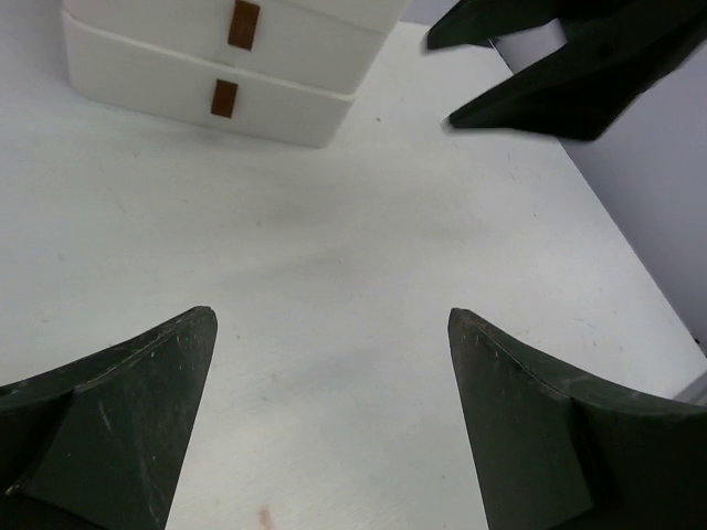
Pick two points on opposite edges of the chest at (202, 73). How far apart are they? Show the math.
Physical size ≈ 27.5 cm
Opposite edges: (69, 73), (367, 73)
Size in the image = 367 − 69 = 298 px
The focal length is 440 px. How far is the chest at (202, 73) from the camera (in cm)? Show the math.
Depth = focal length × physical size ÷ size in the image = 440 × 27.5 ÷ 298 = 40.6 cm
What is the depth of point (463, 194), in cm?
58.1
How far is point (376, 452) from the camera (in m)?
0.37
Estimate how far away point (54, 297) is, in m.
0.32
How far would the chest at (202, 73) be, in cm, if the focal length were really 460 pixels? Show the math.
Depth = focal length × physical size ÷ size in the image = 460 × 27.5 ÷ 298 = 42.4 cm
